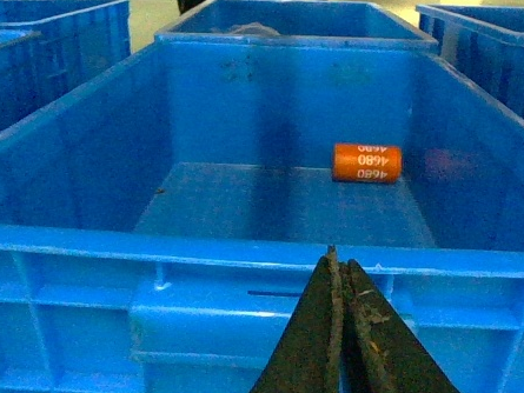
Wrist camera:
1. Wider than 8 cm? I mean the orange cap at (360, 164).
No
